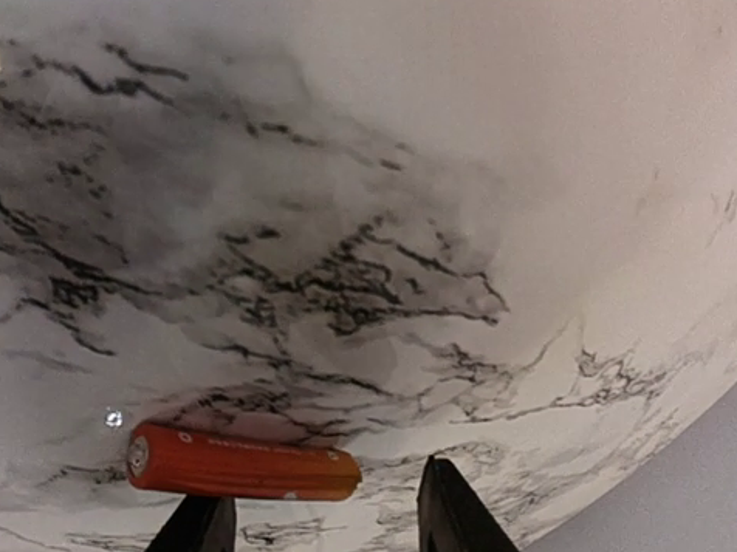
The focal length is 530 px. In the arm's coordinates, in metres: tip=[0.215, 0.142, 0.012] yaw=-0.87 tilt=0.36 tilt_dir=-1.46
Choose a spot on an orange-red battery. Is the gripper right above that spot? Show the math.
Orange-red battery: at (169, 460)
Spot straight below the gripper: (326, 487)
Error right in the image ≈ -0.025 m
Error up in the image ≈ 0.025 m
Image right, in the arm's axes = (cos(yaw), sin(yaw)) = (cos(-0.87), sin(-0.87)) = (0.645, -0.764)
Image up, in the arm's axes = (-sin(yaw), cos(yaw)) = (0.764, 0.645)
Move = error right × image right + error up × image up = -0.025 × (0.645, -0.764) + 0.025 × (0.764, 0.645) = (0.003, 0.035) m
Goal = tip + move = (0.215, 0.142) + (0.003, 0.035) = (0.218, 0.177) m
Length of the move = √(0.003² + 0.035²) = 0.035 m
Lined up (within 0.02 m)? 0.035 ≥ 0.02, so no
